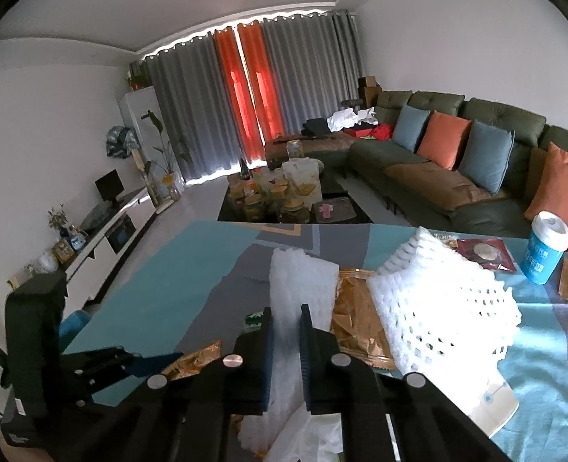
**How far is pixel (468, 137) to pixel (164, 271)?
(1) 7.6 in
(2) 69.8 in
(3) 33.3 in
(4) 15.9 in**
2

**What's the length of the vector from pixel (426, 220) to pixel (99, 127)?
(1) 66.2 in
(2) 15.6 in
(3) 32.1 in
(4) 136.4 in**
4

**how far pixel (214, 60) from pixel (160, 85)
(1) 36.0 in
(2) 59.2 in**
1

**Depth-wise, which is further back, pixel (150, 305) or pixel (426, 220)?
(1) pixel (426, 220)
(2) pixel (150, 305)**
1

